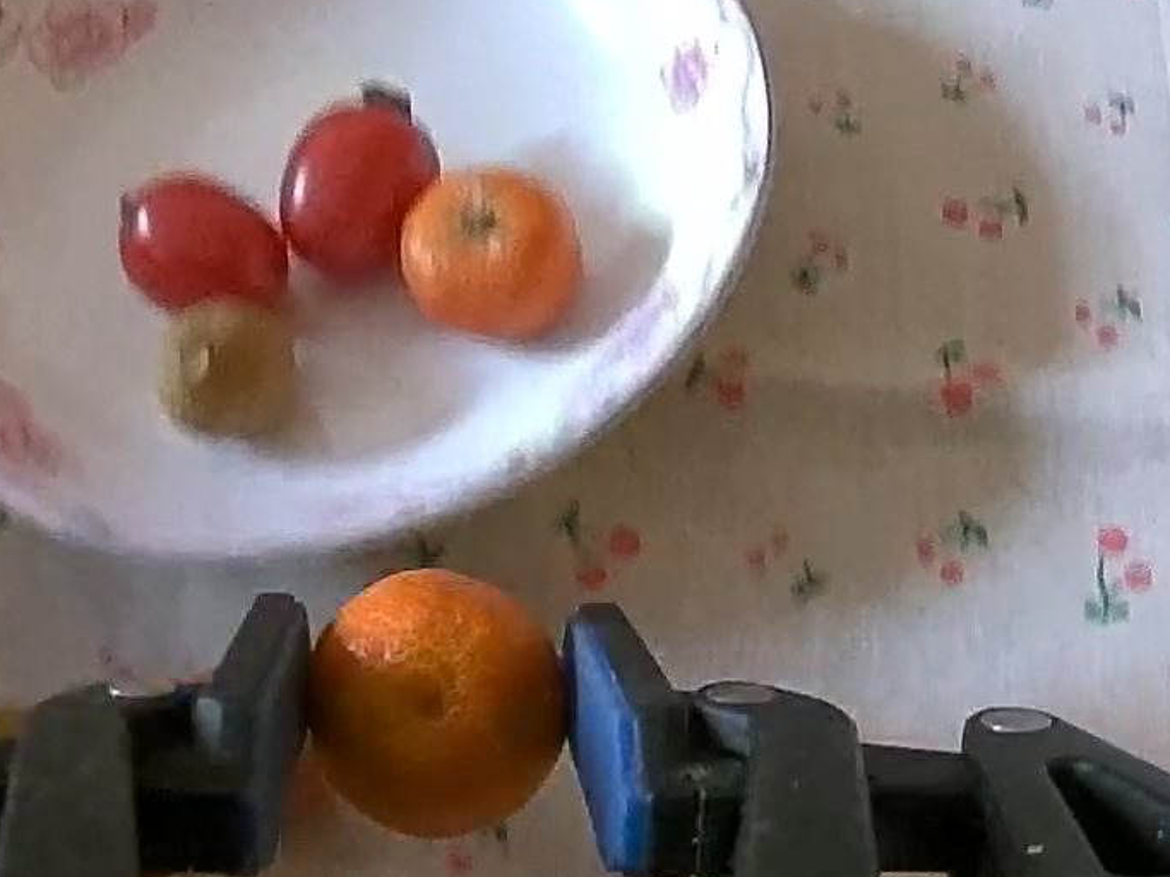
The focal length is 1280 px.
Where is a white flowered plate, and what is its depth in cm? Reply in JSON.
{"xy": [555, 36], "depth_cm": 28.6}
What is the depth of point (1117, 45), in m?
0.267
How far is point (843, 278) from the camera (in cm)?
24.9
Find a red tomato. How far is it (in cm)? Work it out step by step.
Location: (365, 160)
Edge pixels: (317, 269), (396, 91)
Span in pixels = √((396 − 317)² + (269 − 91)²) = 195 px
Physical span ≈ 4.0 cm
Depth = focal length × physical span / span in pixels = 1280 × 4.0 / 195 = 26.3 cm
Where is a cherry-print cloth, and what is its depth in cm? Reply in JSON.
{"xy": [1155, 369], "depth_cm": 22.1}
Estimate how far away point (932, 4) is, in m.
0.286
